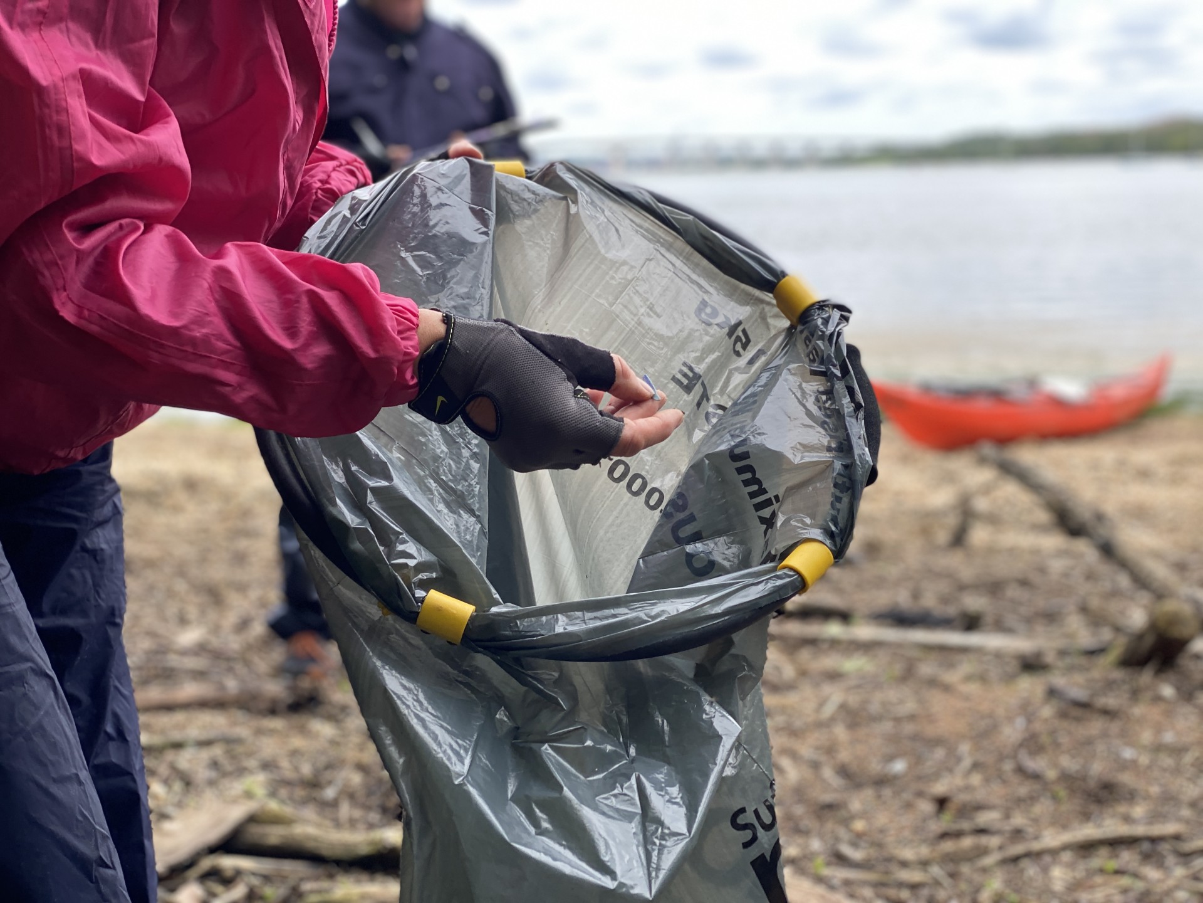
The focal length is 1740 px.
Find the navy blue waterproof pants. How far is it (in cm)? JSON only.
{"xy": [296, 589], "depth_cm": 381.8}
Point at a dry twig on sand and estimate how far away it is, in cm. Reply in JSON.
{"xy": [928, 639], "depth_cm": 401.0}
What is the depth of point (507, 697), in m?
2.350
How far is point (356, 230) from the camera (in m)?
2.382
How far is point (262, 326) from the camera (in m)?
2.082
